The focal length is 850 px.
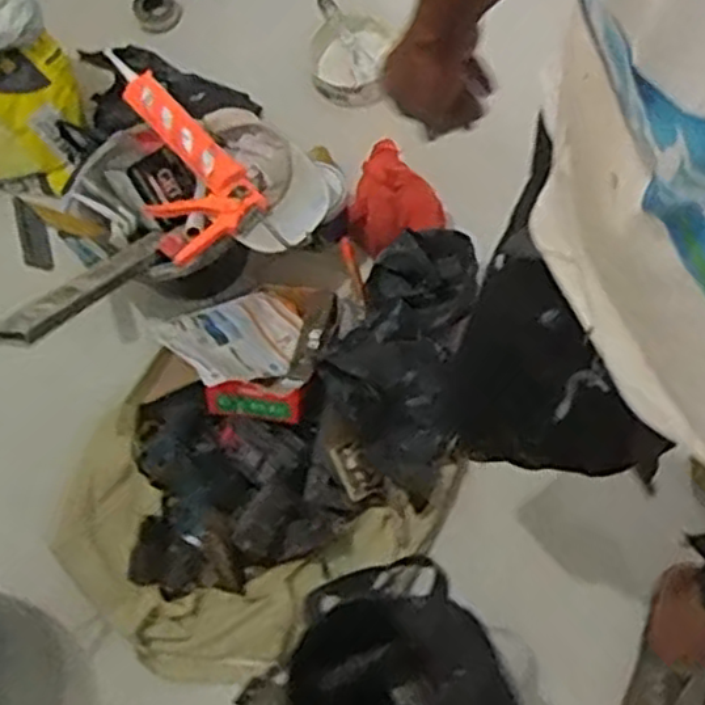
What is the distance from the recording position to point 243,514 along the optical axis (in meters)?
1.204

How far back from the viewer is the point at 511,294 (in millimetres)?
606

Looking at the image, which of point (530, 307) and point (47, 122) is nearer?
point (530, 307)

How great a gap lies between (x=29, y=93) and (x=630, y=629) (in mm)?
1264

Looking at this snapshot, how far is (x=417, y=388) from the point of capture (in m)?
1.281

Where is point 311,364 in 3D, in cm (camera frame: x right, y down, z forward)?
(-5.8, 1.3, 126.6)

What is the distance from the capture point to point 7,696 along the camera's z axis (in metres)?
1.181

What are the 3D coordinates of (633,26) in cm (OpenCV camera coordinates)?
(7.9, -9.1, 22.1)

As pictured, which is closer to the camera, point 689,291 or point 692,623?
point 689,291

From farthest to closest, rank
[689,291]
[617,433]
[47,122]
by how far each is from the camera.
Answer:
[47,122] > [617,433] > [689,291]

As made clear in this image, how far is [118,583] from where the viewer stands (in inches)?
52.20

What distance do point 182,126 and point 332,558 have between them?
2.214ft

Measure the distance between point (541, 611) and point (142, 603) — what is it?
1.800 ft

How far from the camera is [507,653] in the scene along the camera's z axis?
4.010 ft

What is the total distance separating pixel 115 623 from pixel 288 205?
626mm

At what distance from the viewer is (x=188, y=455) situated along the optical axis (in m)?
1.247

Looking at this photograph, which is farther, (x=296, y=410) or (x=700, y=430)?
(x=296, y=410)

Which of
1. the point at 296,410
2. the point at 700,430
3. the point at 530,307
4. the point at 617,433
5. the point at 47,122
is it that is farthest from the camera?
the point at 47,122

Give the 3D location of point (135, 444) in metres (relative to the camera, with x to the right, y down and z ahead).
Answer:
(-0.309, 0.126, 1.294)

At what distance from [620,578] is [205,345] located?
2.239 feet

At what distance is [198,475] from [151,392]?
0.487ft

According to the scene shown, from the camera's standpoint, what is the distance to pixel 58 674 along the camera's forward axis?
123.8cm

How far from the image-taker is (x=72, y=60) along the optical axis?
148.9cm
